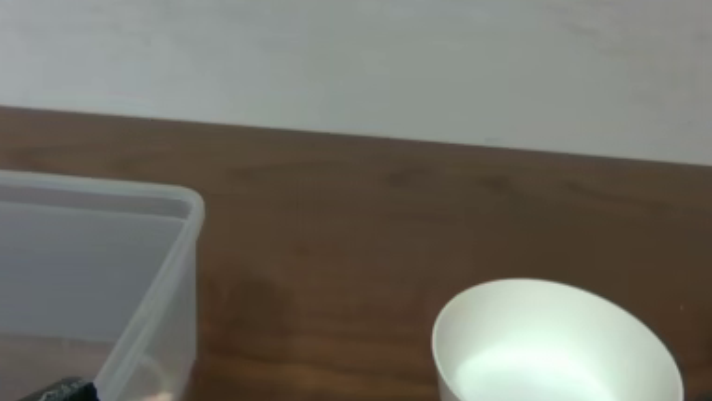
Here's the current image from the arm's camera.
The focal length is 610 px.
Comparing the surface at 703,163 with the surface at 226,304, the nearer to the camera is the surface at 226,304.
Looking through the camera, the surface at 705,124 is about 57.4 cm away.
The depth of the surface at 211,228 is 45.7 cm.
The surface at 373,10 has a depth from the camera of 54.3 cm.
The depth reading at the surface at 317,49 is 56.4 cm.
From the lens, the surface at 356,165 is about 55.9 cm away.
